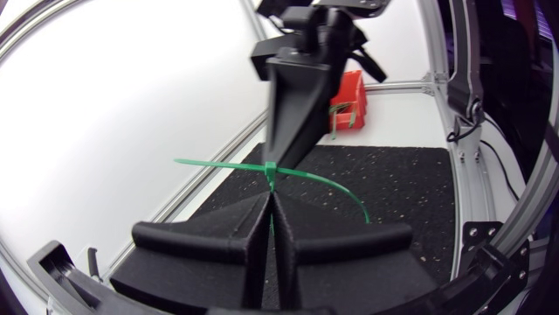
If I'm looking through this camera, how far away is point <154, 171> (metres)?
0.528 m
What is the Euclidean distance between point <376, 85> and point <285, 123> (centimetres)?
70.4 cm
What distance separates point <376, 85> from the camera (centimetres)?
68.8 cm
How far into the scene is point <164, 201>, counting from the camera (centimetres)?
54.9 cm
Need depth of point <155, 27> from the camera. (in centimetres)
48.3 cm
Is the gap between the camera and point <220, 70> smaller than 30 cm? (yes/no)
no
